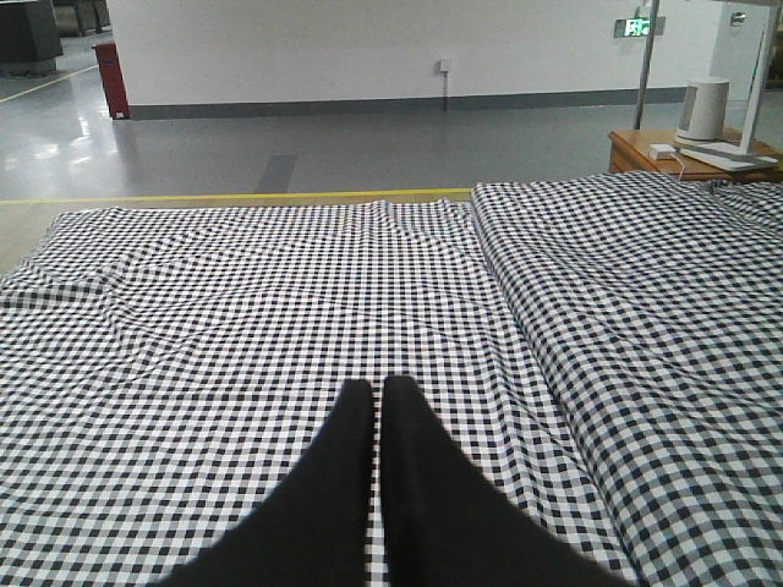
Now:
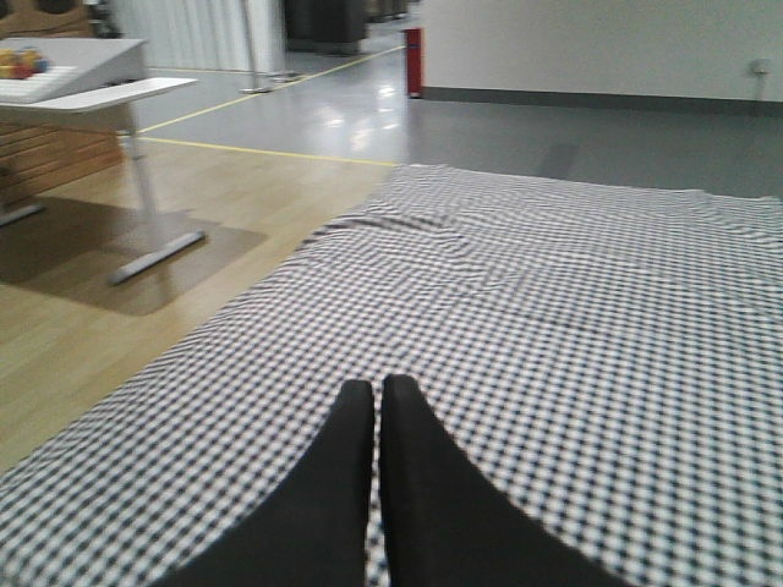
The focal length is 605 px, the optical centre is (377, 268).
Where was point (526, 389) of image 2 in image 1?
[180, 509]
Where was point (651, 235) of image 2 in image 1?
[337, 259]
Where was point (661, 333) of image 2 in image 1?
[339, 380]
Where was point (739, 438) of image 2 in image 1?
hidden
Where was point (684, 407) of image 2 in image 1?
hidden
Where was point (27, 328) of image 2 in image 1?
out of view
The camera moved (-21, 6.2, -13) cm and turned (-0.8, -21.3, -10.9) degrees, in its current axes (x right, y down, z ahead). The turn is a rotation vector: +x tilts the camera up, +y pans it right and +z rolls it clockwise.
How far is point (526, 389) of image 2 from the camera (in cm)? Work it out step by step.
Same point in image 1: (180, 509)
Lens distortion: small
With the camera's turn undone = (180, 509) rotated by (0.8, 21.3, 10.9) degrees = (373, 467)
Shift in x = 373 − 526 = -153 px
Pixels from centre = 373 − 377 = -4 px
Depth = (focal length × move right − pixels from centre × move ahead) / shift = (605 × (-21) − (-4) × (-13)) / (-153) = (-12705 − 52) / (-153) = -12757 / (-153) = 83.4 cm
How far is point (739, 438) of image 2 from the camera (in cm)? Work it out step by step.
Same point in image 1: hidden, so can't triangulate
Estimated depth ≈ 74.5 cm
